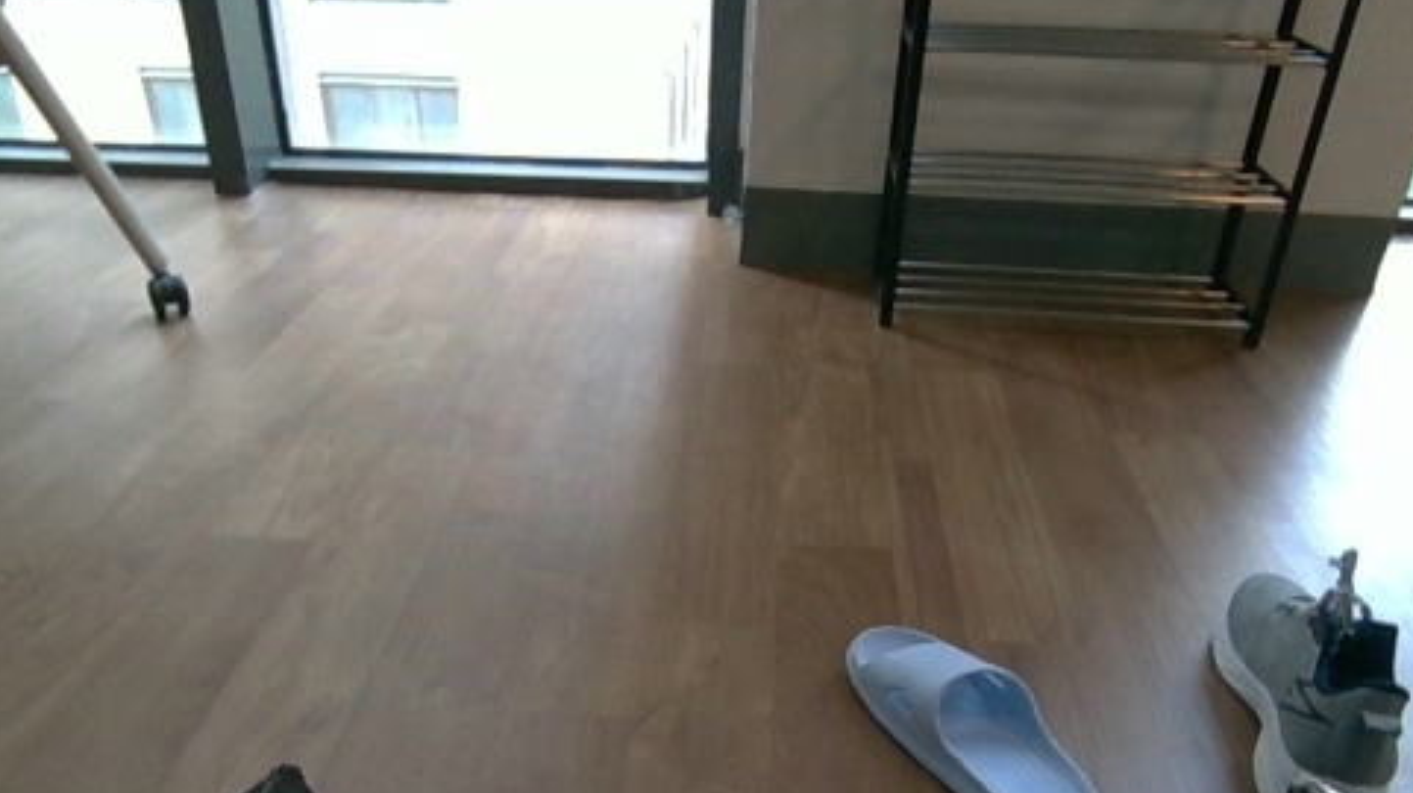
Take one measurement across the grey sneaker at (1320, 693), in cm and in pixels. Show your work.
Real size ≈ 9.8 cm
Edges: (1251, 710), (1394, 675)
Apparent size = √((1394 - 1251)² + (710 - 675)²) = 147 px
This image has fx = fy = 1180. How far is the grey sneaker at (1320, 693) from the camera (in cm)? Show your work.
Depth = focal length · real size / apparent size = 1180 · 9.8 / 147 = 78.7 cm
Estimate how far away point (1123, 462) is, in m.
1.223
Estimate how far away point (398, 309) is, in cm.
159.6
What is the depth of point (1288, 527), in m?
1.114
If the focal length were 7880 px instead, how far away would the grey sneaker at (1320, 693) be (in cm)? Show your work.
Depth = focal length · real size / apparent size = 7880 · 9.8 / 147 = 525.3 cm
